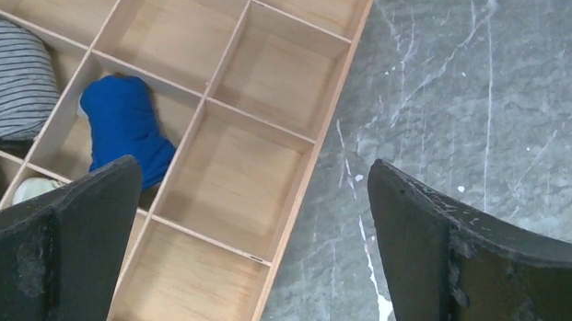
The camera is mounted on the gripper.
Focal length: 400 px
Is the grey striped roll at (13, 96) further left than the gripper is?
Yes
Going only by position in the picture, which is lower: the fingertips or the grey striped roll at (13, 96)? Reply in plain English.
The fingertips are lower in the picture.
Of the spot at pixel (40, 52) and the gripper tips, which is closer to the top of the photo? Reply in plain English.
The spot at pixel (40, 52) is closer to the top edge than the gripper tips.
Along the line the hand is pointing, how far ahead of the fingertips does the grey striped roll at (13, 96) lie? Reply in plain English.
0.135 meters ahead.
